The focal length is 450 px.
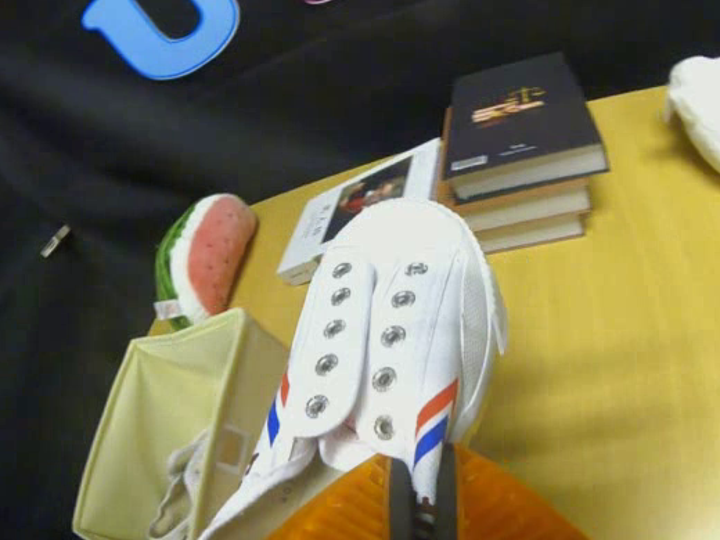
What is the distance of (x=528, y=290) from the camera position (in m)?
0.44

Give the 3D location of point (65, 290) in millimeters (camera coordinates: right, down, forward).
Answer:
(-808, 61, 1049)

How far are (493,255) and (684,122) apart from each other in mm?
287

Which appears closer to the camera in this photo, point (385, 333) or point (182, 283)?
point (385, 333)

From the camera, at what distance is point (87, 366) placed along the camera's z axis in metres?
1.04

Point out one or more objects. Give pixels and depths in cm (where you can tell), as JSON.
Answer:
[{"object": "thin booklet", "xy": [360, 204]}, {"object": "open beige fabric storage box", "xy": [146, 405], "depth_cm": 43.3}, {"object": "white canvas shoe", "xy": [395, 335], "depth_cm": 15.7}, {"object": "watermelon-slice toy", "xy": [208, 255], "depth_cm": 70.1}]

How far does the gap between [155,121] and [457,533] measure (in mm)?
1010

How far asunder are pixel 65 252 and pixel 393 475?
1.27 m

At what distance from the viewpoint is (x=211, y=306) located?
26.76 inches

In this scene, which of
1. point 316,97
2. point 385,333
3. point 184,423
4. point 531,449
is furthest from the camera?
point 316,97

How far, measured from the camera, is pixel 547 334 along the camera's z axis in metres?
0.39

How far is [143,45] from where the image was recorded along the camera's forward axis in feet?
2.41

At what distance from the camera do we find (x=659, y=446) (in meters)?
0.26

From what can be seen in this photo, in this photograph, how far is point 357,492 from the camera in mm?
110

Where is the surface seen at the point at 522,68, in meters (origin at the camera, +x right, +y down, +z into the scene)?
(0.220, -0.331, 0.555)

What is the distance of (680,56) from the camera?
0.58 metres

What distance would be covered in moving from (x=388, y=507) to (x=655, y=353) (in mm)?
323

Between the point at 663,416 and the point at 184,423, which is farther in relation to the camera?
the point at 184,423
